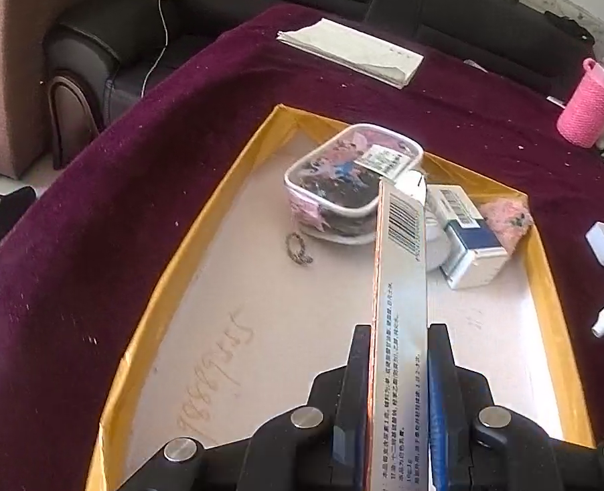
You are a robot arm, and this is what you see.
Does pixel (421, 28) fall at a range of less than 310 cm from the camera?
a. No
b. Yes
b. Yes
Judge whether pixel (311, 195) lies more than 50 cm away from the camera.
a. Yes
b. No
b. No
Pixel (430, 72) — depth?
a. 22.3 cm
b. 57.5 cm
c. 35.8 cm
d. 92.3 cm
b. 57.5 cm
